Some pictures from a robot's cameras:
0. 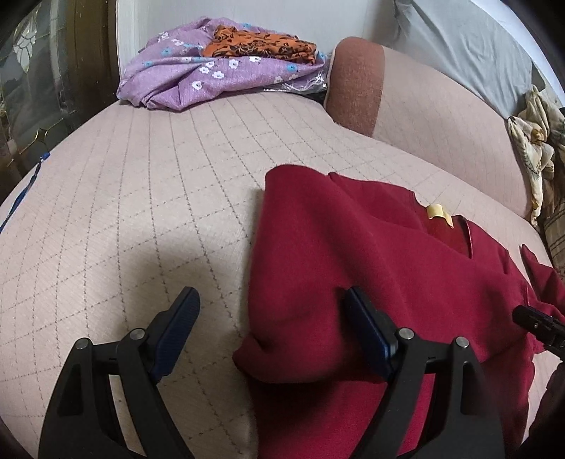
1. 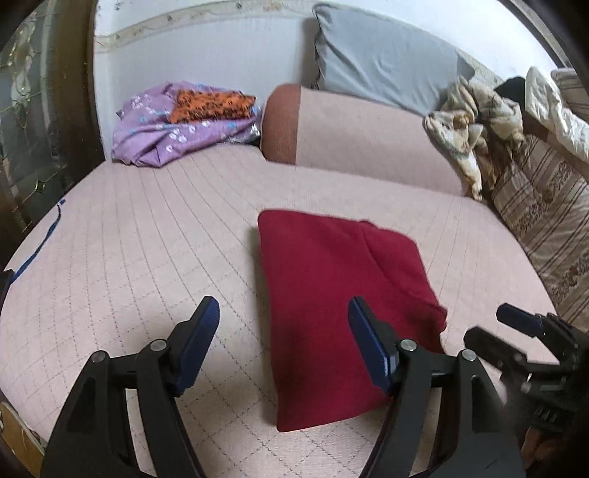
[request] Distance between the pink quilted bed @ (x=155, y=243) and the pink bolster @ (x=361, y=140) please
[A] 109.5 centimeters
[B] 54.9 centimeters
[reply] B
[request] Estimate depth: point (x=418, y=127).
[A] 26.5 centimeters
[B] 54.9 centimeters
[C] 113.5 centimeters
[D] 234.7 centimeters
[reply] B
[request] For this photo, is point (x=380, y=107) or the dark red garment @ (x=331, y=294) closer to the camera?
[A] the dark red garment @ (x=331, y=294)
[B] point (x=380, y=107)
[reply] A
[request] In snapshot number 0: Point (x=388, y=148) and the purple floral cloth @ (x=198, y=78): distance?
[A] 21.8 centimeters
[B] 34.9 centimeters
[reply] B
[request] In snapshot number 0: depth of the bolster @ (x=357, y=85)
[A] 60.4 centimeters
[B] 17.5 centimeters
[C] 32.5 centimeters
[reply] C
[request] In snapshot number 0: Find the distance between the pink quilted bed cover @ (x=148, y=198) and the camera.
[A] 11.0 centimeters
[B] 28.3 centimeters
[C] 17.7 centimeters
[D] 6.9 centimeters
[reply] C
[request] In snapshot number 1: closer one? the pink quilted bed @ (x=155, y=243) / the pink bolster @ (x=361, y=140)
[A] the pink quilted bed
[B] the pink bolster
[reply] A
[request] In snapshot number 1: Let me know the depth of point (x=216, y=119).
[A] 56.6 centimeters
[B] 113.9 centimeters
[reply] A
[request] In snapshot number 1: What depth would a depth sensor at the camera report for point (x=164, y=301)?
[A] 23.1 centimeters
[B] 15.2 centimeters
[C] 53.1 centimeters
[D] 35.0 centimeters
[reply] A
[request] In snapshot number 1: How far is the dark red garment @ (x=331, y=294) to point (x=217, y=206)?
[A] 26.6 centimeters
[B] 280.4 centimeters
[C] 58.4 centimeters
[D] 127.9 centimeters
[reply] A
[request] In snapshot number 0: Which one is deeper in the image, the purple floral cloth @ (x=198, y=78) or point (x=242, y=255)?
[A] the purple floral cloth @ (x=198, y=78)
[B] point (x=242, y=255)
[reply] A
